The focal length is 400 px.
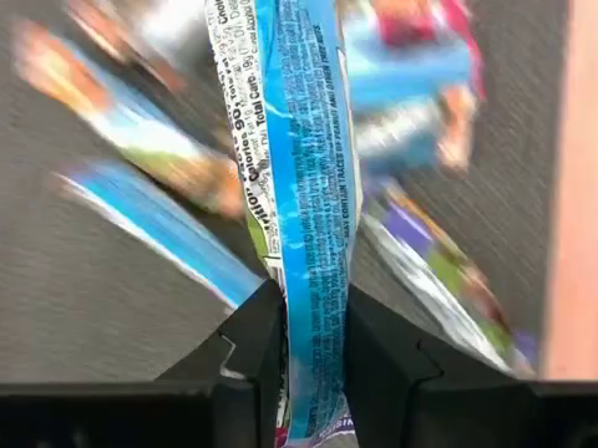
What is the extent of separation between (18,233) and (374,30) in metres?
0.224

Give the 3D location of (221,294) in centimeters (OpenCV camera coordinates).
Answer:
(-3.7, 3.4, 19.0)

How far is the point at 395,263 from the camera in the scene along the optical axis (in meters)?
0.218

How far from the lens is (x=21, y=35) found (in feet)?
0.714

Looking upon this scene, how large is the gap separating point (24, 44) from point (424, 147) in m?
0.231

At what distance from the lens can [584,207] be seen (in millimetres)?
244

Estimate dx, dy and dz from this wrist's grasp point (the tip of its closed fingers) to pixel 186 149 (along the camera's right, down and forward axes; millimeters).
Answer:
(-59, -57, 87)

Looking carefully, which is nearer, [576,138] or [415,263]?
[415,263]

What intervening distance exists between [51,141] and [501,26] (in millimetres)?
267

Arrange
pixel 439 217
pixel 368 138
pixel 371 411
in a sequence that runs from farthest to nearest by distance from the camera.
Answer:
pixel 439 217 → pixel 368 138 → pixel 371 411

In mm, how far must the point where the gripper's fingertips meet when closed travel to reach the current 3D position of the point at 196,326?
132

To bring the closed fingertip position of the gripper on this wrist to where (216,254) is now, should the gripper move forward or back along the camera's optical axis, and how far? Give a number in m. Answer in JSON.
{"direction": "forward", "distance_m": 0.087}

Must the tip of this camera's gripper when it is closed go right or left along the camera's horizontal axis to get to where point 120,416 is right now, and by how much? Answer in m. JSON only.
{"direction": "left", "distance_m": 0.018}

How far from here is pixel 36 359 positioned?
0.212m

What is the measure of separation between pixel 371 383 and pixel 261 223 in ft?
0.129

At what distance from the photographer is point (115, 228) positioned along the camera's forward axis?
0.219m

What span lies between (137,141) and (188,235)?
0.178 feet

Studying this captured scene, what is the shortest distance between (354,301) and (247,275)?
113mm

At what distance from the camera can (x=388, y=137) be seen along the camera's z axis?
0.209 m

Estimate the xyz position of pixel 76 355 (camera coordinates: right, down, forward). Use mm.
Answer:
(-124, 73, 214)

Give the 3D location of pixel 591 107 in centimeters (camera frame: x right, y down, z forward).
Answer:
(17.0, -6.8, 24.6)

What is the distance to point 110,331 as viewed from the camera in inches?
8.52

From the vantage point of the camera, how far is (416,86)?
0.710 ft

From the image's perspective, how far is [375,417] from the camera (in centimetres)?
7.1

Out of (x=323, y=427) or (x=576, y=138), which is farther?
(x=576, y=138)

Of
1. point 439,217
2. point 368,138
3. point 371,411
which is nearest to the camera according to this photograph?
point 371,411
